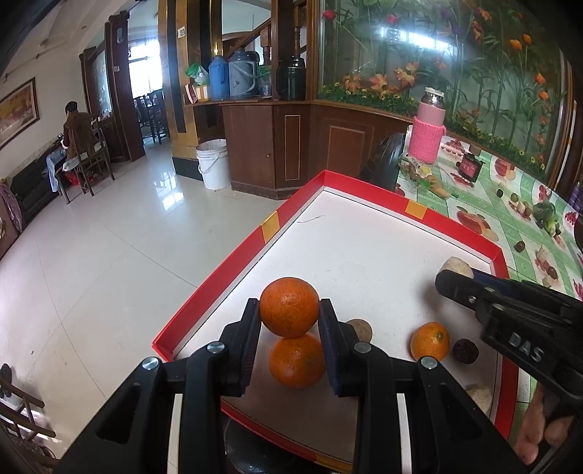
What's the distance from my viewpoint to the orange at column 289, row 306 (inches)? 4.1 in
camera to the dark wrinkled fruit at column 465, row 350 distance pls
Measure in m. 0.119 m
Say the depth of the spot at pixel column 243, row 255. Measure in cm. 17.2 cm
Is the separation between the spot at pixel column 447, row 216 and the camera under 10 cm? no
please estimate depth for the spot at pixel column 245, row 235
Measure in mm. 1374 mm
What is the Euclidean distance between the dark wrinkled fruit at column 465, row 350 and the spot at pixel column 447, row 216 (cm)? 23.8 cm
